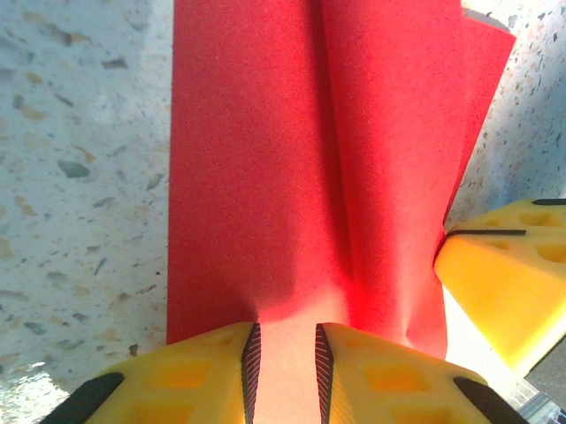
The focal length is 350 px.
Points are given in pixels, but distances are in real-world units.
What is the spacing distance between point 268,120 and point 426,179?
4.9cm

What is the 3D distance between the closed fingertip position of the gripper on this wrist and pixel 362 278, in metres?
0.03

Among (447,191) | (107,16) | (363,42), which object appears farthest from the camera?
(447,191)

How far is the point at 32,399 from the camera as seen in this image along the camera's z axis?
67mm

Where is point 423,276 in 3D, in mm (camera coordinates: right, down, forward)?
(44, 20, 108)

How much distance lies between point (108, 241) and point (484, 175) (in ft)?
0.40

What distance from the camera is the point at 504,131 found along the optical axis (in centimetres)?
11.7

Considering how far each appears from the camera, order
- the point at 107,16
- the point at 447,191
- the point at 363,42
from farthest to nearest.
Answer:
the point at 447,191
the point at 363,42
the point at 107,16

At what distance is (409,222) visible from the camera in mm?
91

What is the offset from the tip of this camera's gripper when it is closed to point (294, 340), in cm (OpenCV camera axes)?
(0.2, 0.4, 0.8)

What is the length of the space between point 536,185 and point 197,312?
0.15 meters

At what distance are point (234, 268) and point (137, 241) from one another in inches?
0.90

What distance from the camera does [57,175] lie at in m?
0.05

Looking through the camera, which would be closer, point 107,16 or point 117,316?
point 107,16

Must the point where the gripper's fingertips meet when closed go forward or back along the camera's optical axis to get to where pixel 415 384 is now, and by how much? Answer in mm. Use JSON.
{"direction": "back", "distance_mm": 31}

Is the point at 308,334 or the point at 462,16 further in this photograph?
the point at 308,334

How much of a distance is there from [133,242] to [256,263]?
1.13 inches

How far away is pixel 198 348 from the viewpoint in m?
0.07

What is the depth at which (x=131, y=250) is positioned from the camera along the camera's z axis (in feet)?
0.21

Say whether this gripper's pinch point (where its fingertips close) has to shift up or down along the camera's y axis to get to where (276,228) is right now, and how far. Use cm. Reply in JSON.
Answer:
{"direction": "up", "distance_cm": 3.0}

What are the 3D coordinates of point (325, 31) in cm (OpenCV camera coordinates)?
(0.9, -3.6, 6.8)

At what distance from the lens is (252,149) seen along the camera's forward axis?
7.0 centimetres

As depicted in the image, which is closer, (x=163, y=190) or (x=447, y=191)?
(x=163, y=190)

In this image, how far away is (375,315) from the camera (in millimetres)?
106

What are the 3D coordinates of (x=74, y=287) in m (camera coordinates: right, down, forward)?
(-0.038, 0.014, 0.062)

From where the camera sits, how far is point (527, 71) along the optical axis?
0.11m

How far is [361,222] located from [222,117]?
0.150ft
